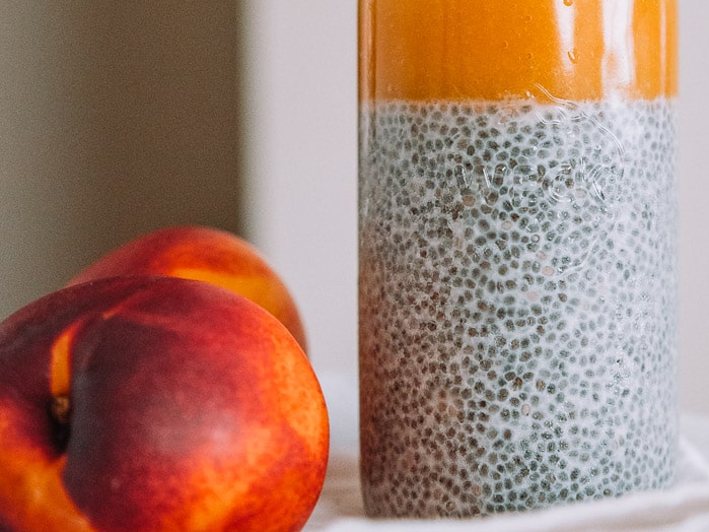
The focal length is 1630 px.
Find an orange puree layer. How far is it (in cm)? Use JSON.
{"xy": [518, 23], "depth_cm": 33.2}
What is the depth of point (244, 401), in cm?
30.2
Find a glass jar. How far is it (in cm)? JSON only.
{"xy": [516, 200], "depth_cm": 33.2}
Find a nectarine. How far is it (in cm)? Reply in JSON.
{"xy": [204, 266], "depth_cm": 38.2}
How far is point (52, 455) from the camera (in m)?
0.299
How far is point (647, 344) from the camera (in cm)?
34.7
